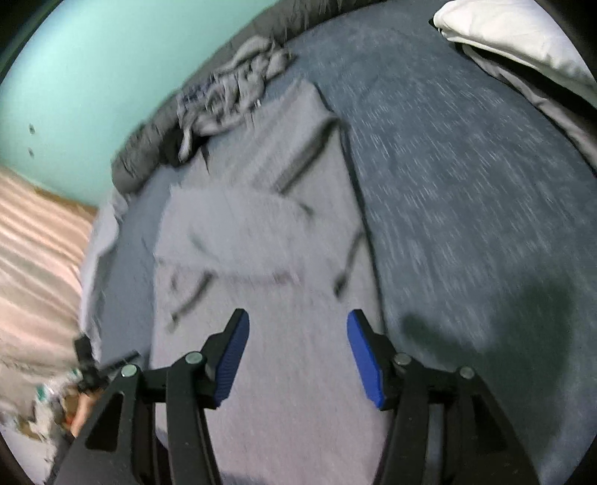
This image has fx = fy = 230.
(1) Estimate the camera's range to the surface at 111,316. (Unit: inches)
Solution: 28.0 in
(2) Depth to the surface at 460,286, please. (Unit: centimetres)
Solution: 13.6 cm
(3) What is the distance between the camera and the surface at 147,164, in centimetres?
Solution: 85.0 cm
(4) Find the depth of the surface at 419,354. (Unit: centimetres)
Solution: 13.8 cm
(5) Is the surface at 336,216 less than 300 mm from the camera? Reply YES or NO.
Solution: YES
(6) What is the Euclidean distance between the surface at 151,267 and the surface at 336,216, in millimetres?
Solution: 536 mm
